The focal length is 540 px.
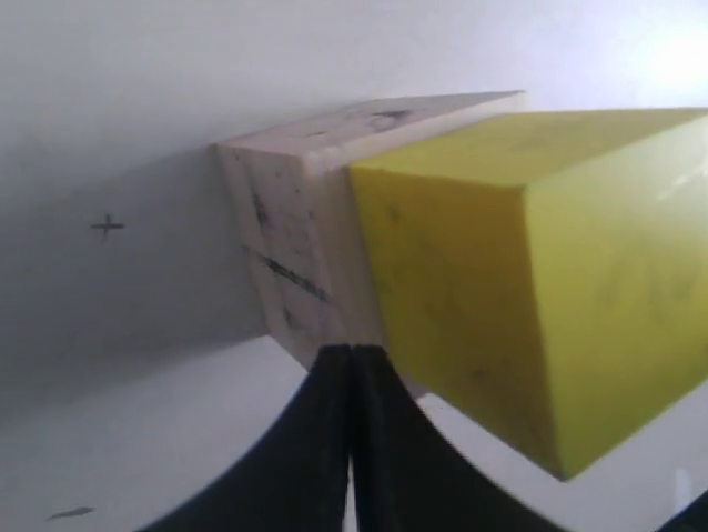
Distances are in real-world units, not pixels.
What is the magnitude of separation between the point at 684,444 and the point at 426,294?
1.289ft

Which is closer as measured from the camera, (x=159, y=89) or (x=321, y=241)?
(x=321, y=241)

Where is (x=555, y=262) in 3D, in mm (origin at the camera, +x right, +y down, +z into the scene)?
(33, -1, 91)

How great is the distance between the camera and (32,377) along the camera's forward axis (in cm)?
18.6

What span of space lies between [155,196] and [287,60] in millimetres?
71

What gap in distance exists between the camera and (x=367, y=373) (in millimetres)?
102

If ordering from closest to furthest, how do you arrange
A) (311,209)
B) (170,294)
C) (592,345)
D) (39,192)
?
(592,345)
(311,209)
(39,192)
(170,294)

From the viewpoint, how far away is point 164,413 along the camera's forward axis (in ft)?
0.696

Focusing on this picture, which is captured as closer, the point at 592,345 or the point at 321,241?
the point at 592,345

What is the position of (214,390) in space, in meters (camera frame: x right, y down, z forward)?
(-0.055, 0.049, 0.220)

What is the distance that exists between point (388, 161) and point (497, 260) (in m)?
0.043

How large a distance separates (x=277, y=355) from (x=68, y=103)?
0.122m

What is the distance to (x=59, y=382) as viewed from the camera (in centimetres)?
19.1

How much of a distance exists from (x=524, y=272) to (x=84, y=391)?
0.548 feet

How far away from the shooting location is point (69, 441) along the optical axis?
0.197 m

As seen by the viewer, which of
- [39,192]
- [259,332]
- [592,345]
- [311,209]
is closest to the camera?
[592,345]

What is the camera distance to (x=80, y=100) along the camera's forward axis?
17.4cm

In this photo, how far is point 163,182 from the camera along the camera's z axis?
192 millimetres

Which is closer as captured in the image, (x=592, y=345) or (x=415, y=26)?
(x=592, y=345)

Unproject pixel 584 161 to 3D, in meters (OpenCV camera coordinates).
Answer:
(0.039, -0.018, 0.092)

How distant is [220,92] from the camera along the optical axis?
0.195 meters

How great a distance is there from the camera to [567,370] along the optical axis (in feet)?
0.318

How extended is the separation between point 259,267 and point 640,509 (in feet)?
1.178
